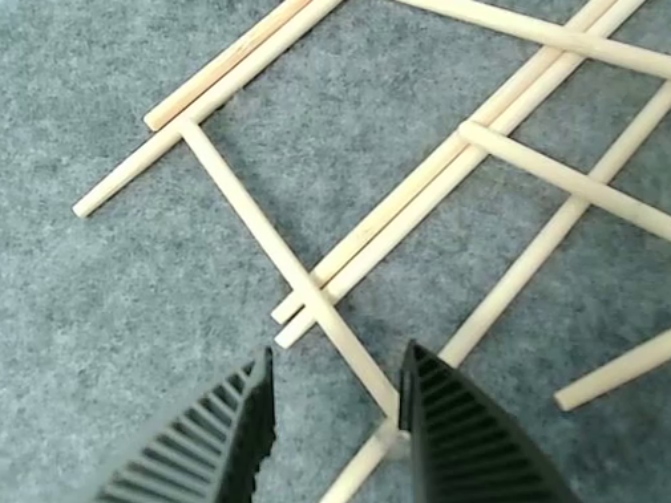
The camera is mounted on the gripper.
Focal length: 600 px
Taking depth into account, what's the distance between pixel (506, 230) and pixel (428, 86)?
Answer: around 49 millimetres
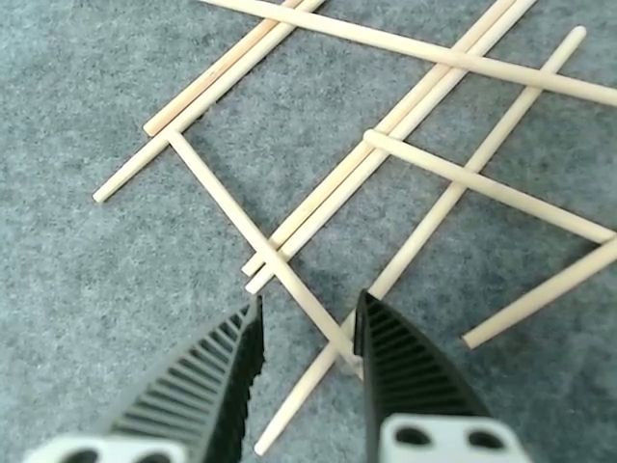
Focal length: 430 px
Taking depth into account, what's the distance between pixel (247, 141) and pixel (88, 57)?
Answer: around 87 millimetres
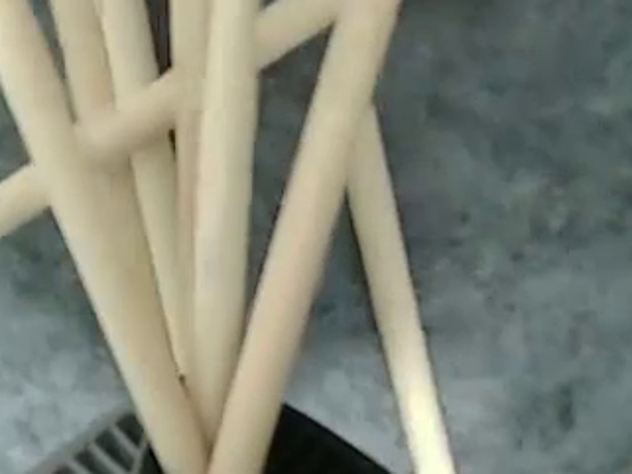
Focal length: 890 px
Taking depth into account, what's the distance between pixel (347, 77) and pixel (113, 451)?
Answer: around 56 millimetres
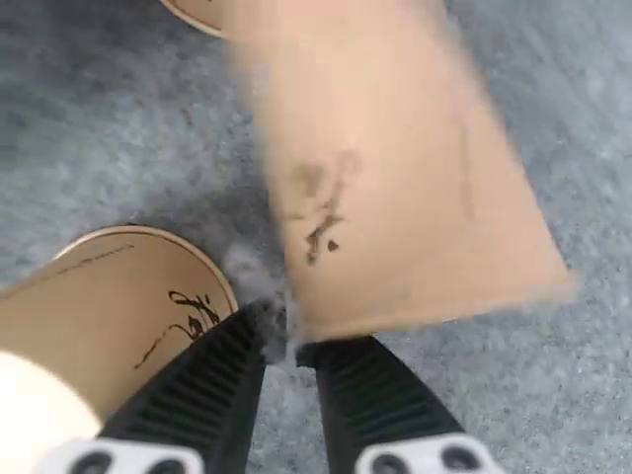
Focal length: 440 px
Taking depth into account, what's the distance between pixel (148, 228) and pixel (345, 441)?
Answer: around 110 millimetres
